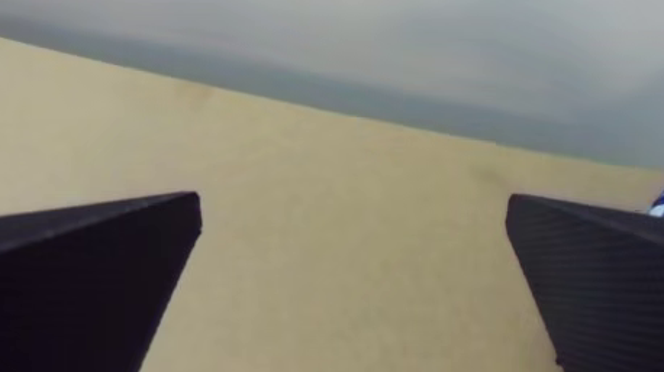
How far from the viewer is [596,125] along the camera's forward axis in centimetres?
54.4

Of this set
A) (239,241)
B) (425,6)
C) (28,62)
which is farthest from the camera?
(28,62)

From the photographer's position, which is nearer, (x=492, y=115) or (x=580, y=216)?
(x=580, y=216)

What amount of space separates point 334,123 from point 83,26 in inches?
19.27

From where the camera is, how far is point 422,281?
378 millimetres

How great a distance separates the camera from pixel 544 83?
51.9 cm

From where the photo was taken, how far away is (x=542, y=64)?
501 mm

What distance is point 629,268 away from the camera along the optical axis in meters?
0.07

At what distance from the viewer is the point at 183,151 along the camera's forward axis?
457 mm

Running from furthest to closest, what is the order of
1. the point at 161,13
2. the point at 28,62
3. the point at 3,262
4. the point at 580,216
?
1. the point at 161,13
2. the point at 28,62
3. the point at 580,216
4. the point at 3,262

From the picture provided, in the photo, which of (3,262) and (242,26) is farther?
(242,26)

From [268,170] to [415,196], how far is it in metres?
0.13

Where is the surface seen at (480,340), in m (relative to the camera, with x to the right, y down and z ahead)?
(0.107, 0.119, 0.347)

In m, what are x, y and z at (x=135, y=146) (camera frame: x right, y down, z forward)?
(-0.192, -0.032, 0.460)

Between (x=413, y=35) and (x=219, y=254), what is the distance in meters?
0.31

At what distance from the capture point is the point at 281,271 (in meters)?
0.39

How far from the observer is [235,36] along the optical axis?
609 millimetres

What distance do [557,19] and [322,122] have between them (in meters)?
0.26

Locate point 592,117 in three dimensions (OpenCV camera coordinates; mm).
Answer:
(311, -70, 536)

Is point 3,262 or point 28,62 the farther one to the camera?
point 28,62

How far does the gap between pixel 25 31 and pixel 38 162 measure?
1.561ft

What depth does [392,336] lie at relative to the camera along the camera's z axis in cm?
35.5

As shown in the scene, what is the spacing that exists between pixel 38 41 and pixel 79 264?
2.937ft
